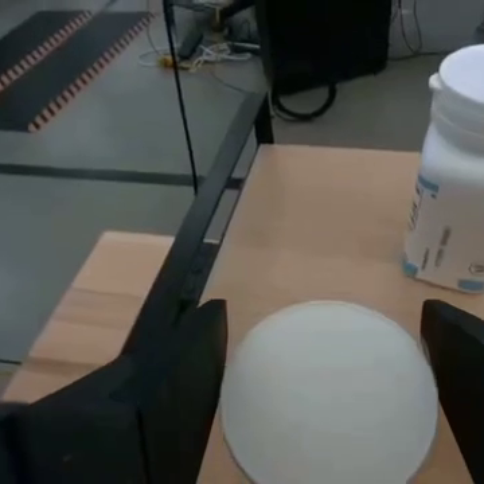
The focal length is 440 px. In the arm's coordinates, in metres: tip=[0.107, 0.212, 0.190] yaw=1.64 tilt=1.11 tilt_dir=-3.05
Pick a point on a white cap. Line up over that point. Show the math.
White cap: pixel (331, 389)
Where the gripper would land: (328, 417)
Gap right in the picture ≈ -0.002 m
Gap up in the picture ≈ -0.023 m, ignoring height (the point only appears above the landing spot because of the viewpoint)
Picture right, in the arm's axes = (cos(yaw), sin(yaw)) = (cos(1.64), sin(1.64)) = (-0.069, 0.998)
Picture up, in the arm's axes = (-sin(yaw), cos(yaw)) = (-0.998, -0.069)
Move = gap right × picture right + gap up × picture up = -0.002 × (-0.069, 0.998) + (-0.023) × (-0.998, -0.069) = (0.023, 0.000) m
Goal = tip + move = (0.107, 0.212) + (0.023, 0.000) = (0.130, 0.212) m
Length of the move = √(0.023² + 0.000²) = 0.023 m
Lined up already (within 0.02 m)? 0.023 ≥ 0.02, so no
